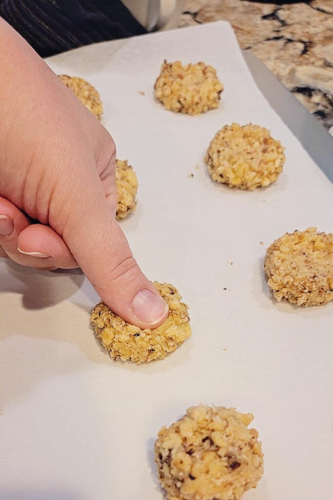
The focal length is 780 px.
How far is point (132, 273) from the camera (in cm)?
32.0
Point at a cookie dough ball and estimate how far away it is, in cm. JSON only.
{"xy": [147, 337], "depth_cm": 33.4}
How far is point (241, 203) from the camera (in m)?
0.409
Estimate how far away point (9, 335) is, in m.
0.349
